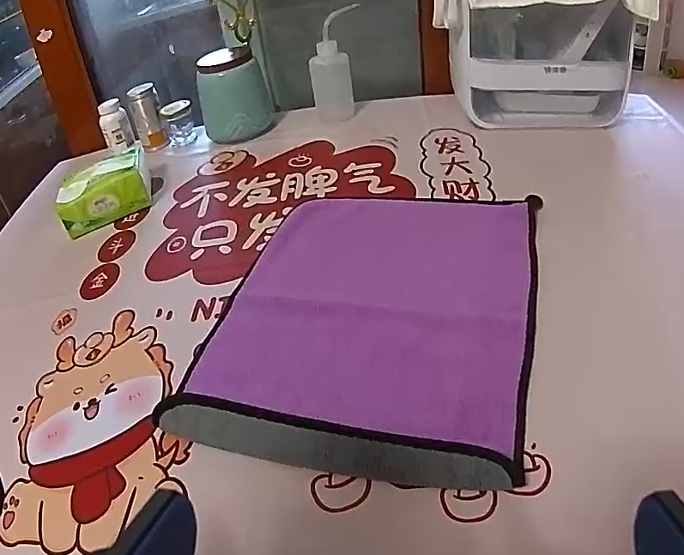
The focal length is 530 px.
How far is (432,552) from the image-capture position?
1.025 ft

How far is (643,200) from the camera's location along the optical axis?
1.860 feet

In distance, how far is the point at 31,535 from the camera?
1.176ft

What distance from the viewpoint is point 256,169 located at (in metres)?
0.740

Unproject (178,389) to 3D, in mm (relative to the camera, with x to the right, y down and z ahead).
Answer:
(-150, 98, 452)

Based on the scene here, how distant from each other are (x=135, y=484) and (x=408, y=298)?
0.298 metres

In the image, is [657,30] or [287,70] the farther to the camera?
[657,30]

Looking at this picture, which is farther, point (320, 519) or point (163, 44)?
point (163, 44)

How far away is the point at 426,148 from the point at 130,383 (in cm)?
48.6

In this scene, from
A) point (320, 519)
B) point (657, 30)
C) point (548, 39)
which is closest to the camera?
point (320, 519)

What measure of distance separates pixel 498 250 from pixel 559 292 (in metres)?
0.081

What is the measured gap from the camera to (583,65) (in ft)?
2.077

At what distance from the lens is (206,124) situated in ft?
2.666

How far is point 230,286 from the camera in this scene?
552 mm

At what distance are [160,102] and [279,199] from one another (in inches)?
16.64

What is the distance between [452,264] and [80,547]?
43.3 centimetres

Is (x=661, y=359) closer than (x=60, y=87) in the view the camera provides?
Yes

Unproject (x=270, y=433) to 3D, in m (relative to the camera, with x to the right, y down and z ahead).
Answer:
(-0.056, 0.116, 0.382)

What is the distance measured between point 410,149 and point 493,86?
0.146m

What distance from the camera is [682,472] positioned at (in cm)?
31.3

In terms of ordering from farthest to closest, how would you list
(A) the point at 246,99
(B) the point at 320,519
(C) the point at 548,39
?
(A) the point at 246,99 > (C) the point at 548,39 > (B) the point at 320,519

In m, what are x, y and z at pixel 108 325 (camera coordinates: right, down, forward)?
(-0.260, 0.046, 0.539)

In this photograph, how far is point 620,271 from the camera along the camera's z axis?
0.479 m
